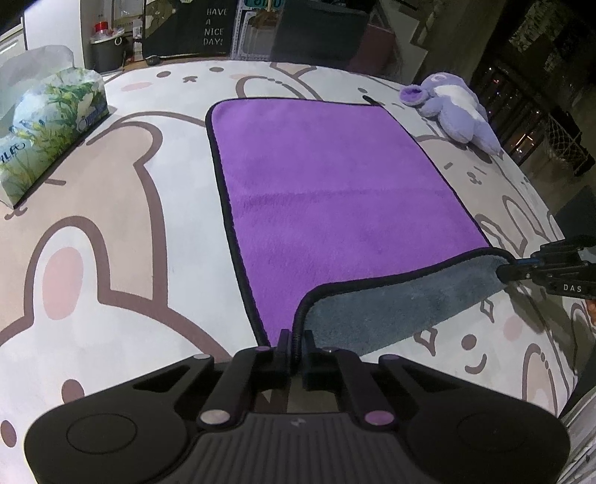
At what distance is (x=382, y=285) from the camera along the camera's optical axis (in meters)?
0.211

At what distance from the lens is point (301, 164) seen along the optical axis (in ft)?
0.861

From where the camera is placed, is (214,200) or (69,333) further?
(214,200)

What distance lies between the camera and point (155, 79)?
312 mm

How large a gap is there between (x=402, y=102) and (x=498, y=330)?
1.459ft

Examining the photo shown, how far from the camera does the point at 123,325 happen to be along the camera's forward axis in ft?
0.520

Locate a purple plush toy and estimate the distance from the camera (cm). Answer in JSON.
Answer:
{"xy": [458, 112], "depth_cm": 37.8}

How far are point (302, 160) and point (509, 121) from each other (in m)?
2.886

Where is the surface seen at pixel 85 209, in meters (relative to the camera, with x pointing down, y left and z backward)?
(-0.056, 0.187, -0.189)

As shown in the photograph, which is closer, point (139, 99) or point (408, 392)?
point (408, 392)

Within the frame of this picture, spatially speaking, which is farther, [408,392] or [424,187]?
[424,187]

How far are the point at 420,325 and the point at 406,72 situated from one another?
2549 mm

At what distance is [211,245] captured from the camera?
0.203 m

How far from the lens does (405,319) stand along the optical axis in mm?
204

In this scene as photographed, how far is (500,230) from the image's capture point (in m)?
0.320

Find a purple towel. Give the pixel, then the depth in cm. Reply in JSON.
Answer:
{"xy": [328, 186], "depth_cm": 25.5}

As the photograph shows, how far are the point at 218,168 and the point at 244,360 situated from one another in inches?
7.94

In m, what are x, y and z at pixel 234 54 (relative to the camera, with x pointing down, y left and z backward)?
(-1.487, 0.429, -1.426)

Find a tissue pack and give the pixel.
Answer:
[48, 127]

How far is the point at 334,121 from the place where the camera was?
1.057 ft
